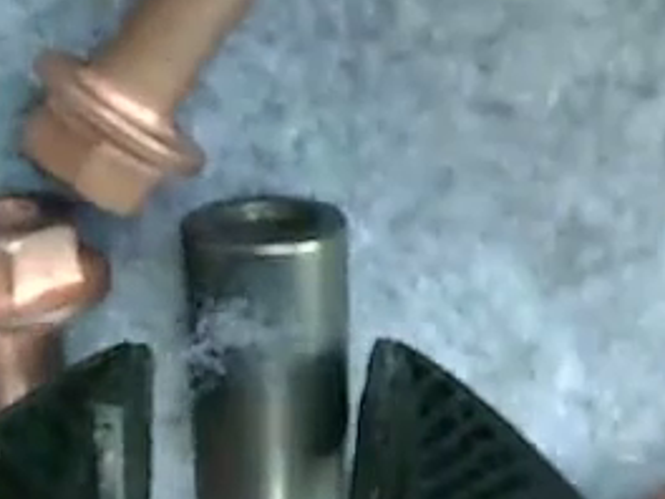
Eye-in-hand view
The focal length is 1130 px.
(1) Can you tell how far the point at (646, 354) is from the camera (meters)? Answer in a sentence.
Solution: That's 0.137 m.
(2) How far off is the point at (66, 414) from the upright-lying dark sleeve at (265, 366) (meters)? Tell me briefly.
Solution: Around 0.021 m.
(3) I need to know which is nearer the camera, the point at (527, 359) or the point at (134, 160). Answer in a sentence.
Solution: That would be the point at (134, 160).
(4) How much distance lies between the point at (540, 59) and the point at (646, 354), point to point (meters)? Tell me briefly.
Solution: Close to 0.037 m.
(5) Need depth of the upright-lying dark sleeve at (265, 366) from the camera. I need it in meters. Tell me briefly.
Solution: 0.117 m from the camera.
(6) What is the true 3D distance from the point at (13, 195) to the point at (555, 61) (meters)? Tell me briefly.
Solution: Around 0.061 m.
(7) How far from the camera would you say the point at (66, 414) is (meters)? Tell me briefly.
Solution: 0.108 m or so.
(8) How far is the point at (540, 59) from me, looking through this camera (meters)? Tell me briefly.
Solution: 0.124 m from the camera.
